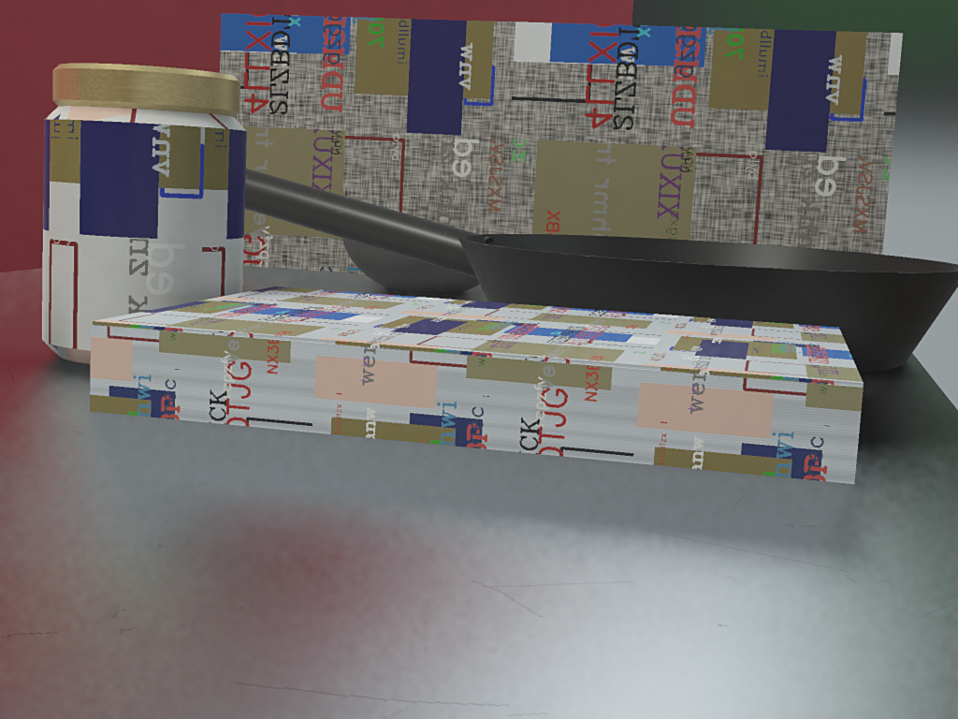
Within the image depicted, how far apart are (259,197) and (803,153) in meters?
0.508

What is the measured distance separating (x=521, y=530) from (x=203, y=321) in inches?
6.29

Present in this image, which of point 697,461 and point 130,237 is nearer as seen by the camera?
point 697,461

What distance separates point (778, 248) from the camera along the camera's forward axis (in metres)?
0.757

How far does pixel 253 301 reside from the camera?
1.581 feet

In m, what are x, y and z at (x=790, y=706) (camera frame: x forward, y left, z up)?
(0.202, -0.046, -0.051)

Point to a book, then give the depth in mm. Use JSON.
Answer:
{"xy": [494, 378], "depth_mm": 377}

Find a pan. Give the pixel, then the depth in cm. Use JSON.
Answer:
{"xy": [837, 299], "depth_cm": 55.1}

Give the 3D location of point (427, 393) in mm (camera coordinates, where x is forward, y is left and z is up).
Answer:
(382, 15, -10)

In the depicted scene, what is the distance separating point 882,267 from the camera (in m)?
0.709

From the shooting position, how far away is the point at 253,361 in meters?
0.392

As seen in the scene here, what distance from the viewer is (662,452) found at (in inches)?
14.54

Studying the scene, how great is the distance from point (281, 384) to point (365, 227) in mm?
336

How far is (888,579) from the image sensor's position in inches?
10.72

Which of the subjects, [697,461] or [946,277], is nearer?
[697,461]

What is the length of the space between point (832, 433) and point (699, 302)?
0.195 m

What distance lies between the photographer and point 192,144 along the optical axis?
0.484 meters

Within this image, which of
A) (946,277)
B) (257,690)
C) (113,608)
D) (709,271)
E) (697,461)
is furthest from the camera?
(946,277)

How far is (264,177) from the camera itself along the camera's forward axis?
747mm
